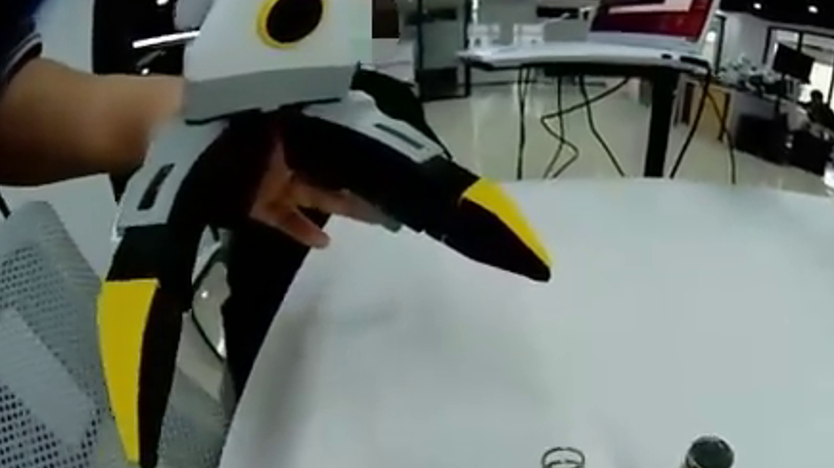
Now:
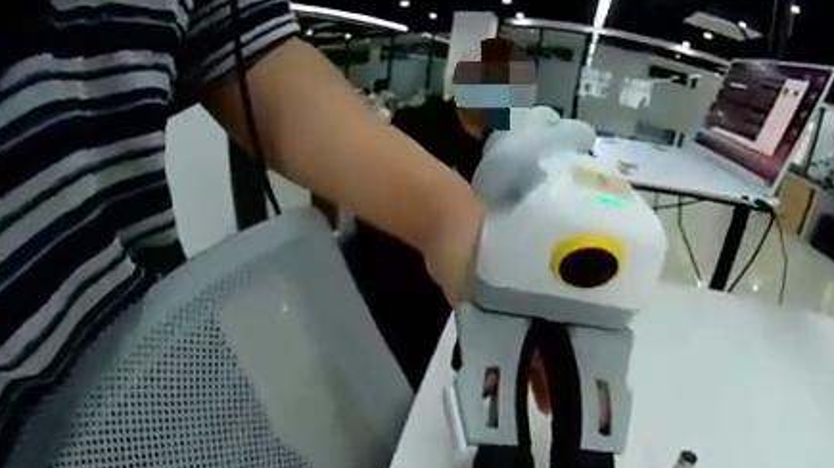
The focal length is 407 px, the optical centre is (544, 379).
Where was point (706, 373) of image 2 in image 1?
[672, 271]
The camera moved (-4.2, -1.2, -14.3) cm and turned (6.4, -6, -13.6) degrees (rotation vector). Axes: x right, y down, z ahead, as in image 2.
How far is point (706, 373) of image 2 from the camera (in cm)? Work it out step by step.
In image 1: (672, 271)
Lens distortion: too large to triangulate
Depth by eye ≈ 39.4 cm
